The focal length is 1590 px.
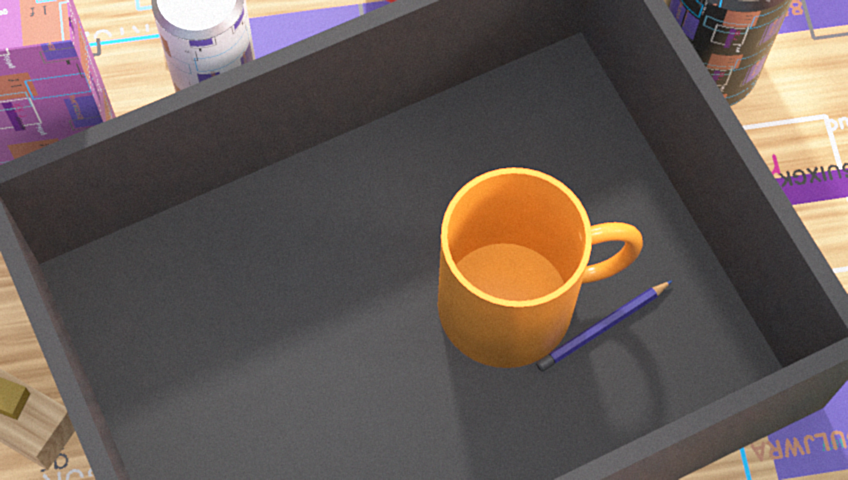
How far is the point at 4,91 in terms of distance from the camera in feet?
2.892

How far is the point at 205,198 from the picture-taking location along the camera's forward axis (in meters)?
0.997

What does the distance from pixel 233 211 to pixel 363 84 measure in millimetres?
116

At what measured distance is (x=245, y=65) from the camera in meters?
0.901

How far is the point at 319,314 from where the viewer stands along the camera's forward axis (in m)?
0.968

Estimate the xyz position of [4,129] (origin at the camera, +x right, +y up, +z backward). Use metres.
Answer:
(-0.243, 0.064, -0.921)

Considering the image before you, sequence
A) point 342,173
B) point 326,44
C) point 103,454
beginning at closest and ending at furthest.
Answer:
point 103,454
point 326,44
point 342,173

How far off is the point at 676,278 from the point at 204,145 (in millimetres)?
300

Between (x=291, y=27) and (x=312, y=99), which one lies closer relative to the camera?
(x=312, y=99)

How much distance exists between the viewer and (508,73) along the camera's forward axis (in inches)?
40.70

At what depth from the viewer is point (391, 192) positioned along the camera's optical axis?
1.000 m

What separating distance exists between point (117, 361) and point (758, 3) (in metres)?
0.432

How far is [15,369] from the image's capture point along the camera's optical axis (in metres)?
0.956

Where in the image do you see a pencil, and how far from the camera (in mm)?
[600,327], 960 mm

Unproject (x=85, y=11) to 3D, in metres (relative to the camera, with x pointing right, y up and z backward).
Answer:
(-0.224, 0.151, -1.051)

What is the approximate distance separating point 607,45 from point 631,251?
6.24 inches

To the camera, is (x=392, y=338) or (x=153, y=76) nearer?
(x=392, y=338)

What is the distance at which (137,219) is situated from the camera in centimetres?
98.7
